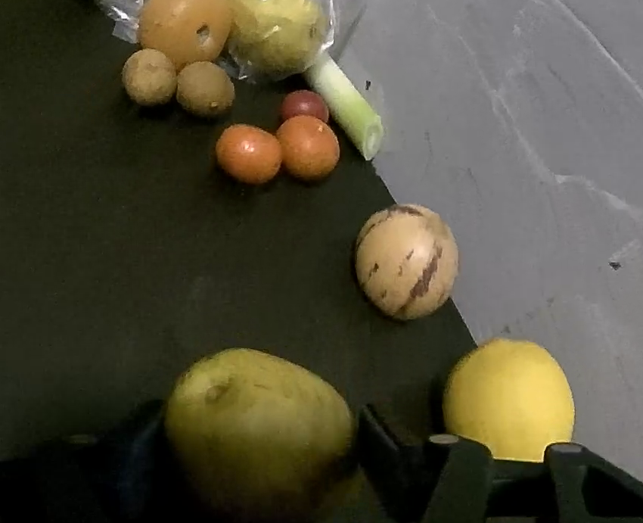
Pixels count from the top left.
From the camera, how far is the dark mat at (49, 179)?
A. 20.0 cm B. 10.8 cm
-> A
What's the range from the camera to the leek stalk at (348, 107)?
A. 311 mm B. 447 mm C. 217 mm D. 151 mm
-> A
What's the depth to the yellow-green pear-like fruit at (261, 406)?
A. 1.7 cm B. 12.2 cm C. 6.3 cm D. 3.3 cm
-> B
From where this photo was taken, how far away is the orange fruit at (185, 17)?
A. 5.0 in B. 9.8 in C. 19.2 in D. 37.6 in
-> B
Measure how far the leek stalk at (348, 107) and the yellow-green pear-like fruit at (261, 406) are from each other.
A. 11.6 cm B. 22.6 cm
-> B
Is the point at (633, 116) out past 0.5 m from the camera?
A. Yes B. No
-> B
